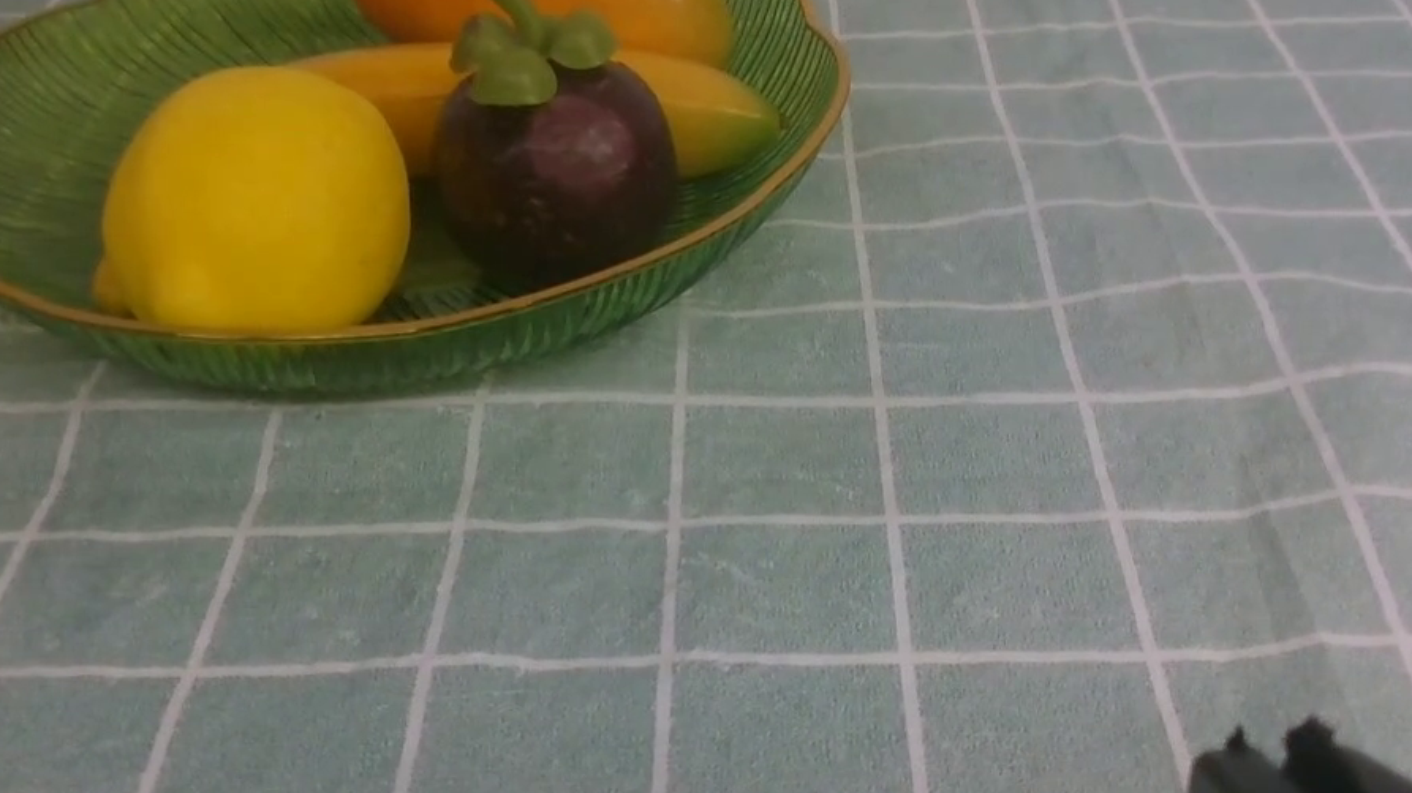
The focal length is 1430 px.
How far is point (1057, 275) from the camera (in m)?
0.378
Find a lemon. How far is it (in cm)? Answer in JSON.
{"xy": [261, 202], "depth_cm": 32.0}
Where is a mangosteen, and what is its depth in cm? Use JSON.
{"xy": [555, 163], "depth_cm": 33.9}
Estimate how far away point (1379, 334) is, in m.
0.353
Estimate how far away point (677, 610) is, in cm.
29.6
